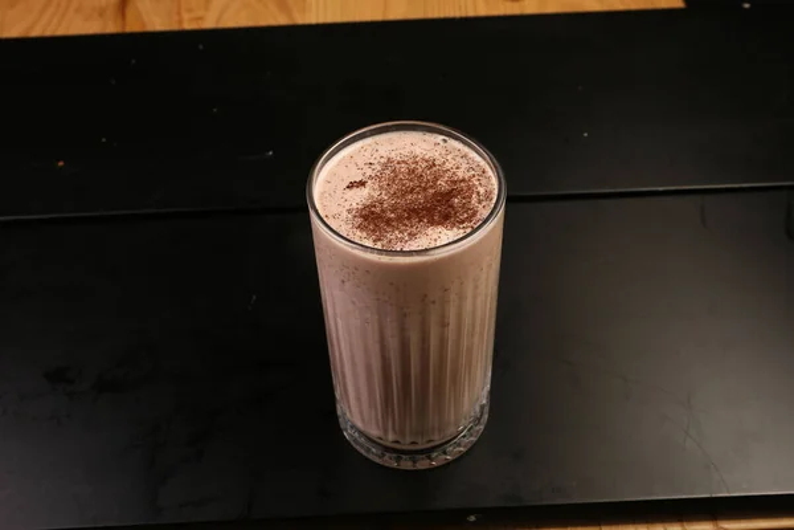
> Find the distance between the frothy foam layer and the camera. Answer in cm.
57.1 cm
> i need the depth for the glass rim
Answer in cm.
60.2 cm
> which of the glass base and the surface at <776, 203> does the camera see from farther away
the surface at <776, 203>
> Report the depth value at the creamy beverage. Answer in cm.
54.7 cm
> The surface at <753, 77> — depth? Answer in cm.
81.0 cm
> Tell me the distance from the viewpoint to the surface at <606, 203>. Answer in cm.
72.8 cm
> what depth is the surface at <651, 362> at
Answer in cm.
65.8 cm
